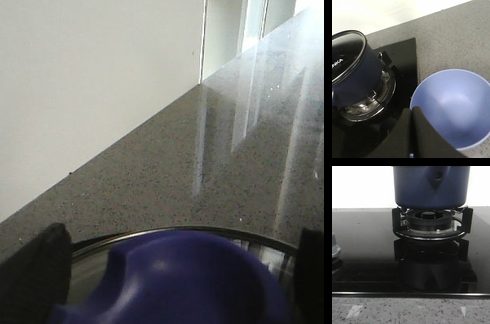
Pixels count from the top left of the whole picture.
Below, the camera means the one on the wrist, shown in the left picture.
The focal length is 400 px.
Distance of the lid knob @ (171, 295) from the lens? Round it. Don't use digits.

Eleven centimetres

